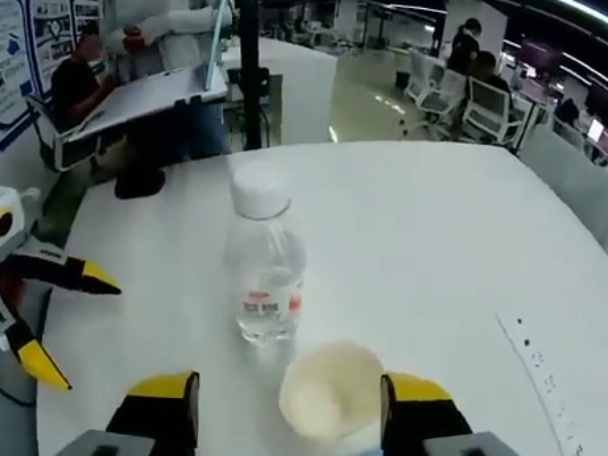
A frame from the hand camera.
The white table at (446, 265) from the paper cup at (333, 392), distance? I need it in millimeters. 233 mm
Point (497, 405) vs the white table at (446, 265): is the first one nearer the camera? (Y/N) Y
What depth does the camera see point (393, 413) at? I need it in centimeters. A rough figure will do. 7 cm
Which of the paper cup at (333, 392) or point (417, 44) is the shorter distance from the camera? the paper cup at (333, 392)
